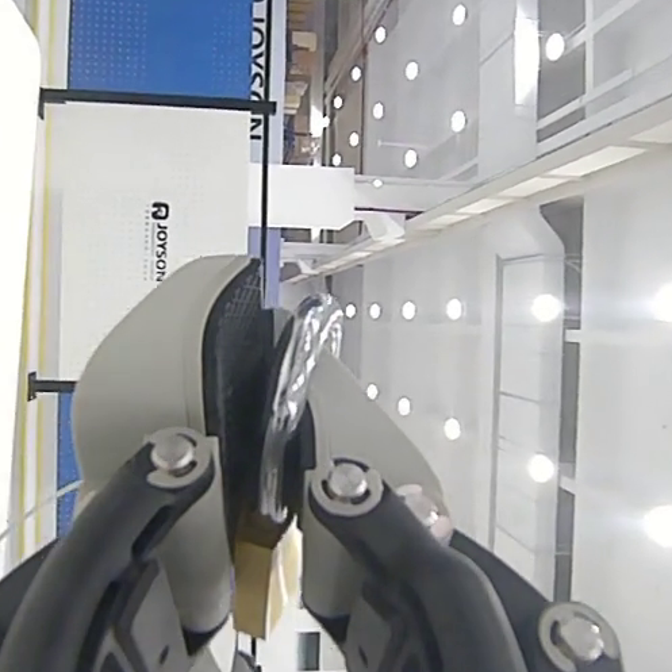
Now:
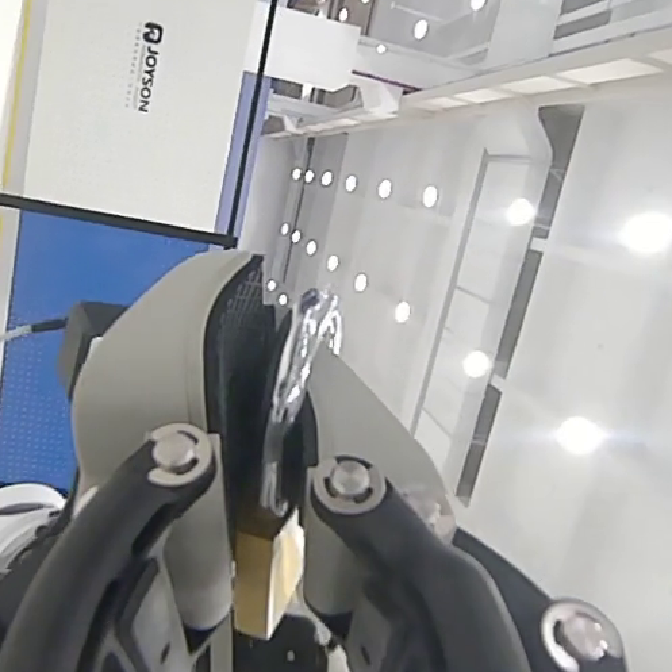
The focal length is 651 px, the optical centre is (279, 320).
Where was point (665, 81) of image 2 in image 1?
[655, 159]
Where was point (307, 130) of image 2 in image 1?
[323, 269]
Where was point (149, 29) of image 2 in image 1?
[156, 208]
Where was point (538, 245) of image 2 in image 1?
[573, 336]
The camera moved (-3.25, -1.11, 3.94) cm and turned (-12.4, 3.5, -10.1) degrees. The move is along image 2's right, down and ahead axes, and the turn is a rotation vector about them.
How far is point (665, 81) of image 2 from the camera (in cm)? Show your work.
Same point in image 1: (655, 159)
Lens distortion: too large to triangulate
Depth by eye ≈ 630.5 cm
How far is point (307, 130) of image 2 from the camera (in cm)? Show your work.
Same point in image 1: (323, 269)
Lens distortion: small
Without the rotation = (323, 269) rotated by (12.4, -3.5, 10.1) degrees = (306, 129)
Shift in x = 306 − 307 = -1 px, too small to triangulate
Depth by eye ≈ 1049.1 cm
